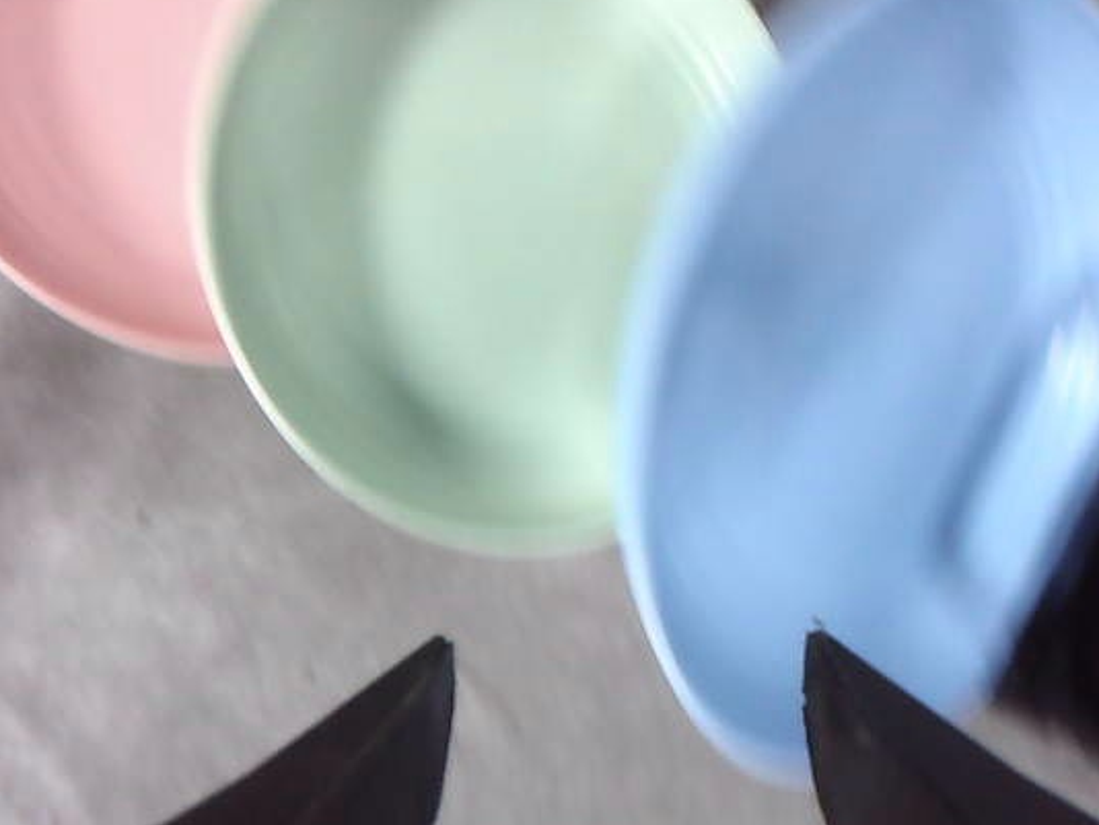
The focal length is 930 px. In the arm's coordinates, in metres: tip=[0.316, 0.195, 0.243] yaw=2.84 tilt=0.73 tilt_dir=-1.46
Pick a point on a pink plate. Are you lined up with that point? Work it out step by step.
Pink plate: pixel (73, 138)
Going straight down, the gripper lands at: (771, 692)
Error right in the picture ≈ -0.249 m
Error up in the picture ≈ 0.195 m
Picture right, in the arm's axes = (cos(yaw), sin(yaw)) = (cos(2.84), sin(2.84)) = (-0.955, 0.297)
Picture up, in the arm's axes = (-sin(yaw), cos(yaw)) = (-0.297, -0.955)
Move = error right × picture right + error up × picture up = -0.249 × (-0.955, 0.297) + 0.195 × (-0.297, -0.955) = (0.180, -0.260) m
New position = tip + move = (0.316, 0.195) + (0.180, -0.260) = (0.496, -0.065) m
Length of the move = √(0.180² + (-0.260)²) = 0.316 m
Lined up (within 0.02 m)? 0.316 ≥ 0.02, so no
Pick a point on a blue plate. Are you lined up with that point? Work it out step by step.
Blue plate: pixel (918, 344)
Going straight down, the gripper lands at: (771, 692)
Error right in the picture ≈ 0.039 m
Error up in the picture ≈ 0.094 m
Picture right, in the arm's axes = (cos(yaw), sin(yaw)) = (cos(2.84), sin(2.84)) = (-0.955, 0.297)
Picture up, in the arm's axes = (-sin(yaw), cos(yaw)) = (-0.297, -0.955)
Move = error right × picture right + error up × picture up = 0.039 × (-0.955, 0.297) + 0.094 × (-0.297, -0.955) = (-0.065, -0.078) m
New position = tip + move = (0.316, 0.195) + (-0.065, -0.078) = (0.251, 0.117) m
Length of the move = √((-0.065)² + (-0.078)²) = 0.102 m
Lined up (within 0.02 m)? 0.102 ≥ 0.02, so no
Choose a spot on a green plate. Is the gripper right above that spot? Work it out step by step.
Green plate: pixel (472, 231)
Going straight down, the gripper lands at: (771, 692)
Error right in the picture ≈ -0.094 m
Error up in the picture ≈ 0.144 m
Picture right, in the arm's axes = (cos(yaw), sin(yaw)) = (cos(2.84), sin(2.84)) = (-0.955, 0.297)
Picture up, in the arm's axes = (-sin(yaw), cos(yaw)) = (-0.297, -0.955)
Move = error right × picture right + error up × picture up = -0.094 × (-0.955, 0.297) + 0.144 × (-0.297, -0.955) = (0.047, -0.165) m
New position = tip + move = (0.316, 0.195) + (0.047, -0.165) = (0.363, 0.030) m
Length of the move = √(0.047² + (-0.165)²) = 0.172 m
Lined up (within 0.02 m)? 0.172 ≥ 0.02, so no
